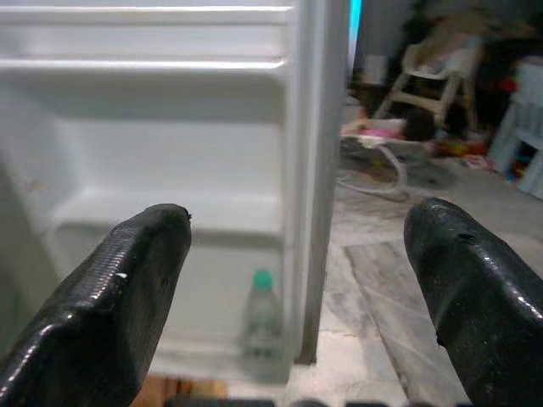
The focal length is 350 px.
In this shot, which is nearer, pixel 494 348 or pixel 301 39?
pixel 494 348

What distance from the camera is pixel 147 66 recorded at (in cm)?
34.8

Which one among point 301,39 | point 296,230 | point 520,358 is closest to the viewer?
point 520,358

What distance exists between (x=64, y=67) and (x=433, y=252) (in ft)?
1.339

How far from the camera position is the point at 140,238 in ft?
0.238

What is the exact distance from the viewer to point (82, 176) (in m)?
0.474

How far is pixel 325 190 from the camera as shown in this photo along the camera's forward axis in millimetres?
433

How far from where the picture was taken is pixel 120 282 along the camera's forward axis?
6.1 cm

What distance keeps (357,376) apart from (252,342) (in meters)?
0.521

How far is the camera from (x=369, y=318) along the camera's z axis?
3.627 ft

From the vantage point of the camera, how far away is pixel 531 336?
0.086m

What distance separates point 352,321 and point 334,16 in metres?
0.951

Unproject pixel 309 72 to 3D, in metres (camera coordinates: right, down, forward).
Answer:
(0.036, -0.136, 0.351)

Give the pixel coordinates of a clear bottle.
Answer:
[261,314]

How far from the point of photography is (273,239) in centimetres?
45.3

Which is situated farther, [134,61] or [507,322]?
[134,61]

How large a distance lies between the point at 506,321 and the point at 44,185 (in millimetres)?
501

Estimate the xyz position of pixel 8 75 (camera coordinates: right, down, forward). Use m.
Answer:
(-0.286, -0.140, 0.369)
